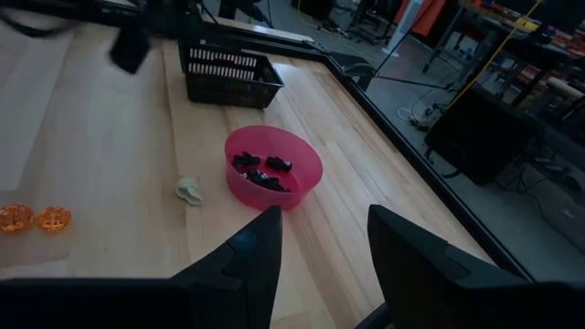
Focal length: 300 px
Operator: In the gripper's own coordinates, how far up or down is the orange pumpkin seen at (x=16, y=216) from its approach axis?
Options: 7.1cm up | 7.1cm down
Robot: 7.1cm down
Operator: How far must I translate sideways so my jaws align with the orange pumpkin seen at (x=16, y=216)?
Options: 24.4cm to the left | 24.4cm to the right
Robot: 24.4cm to the left
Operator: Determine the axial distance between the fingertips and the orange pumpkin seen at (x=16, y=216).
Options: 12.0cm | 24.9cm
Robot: 12.0cm
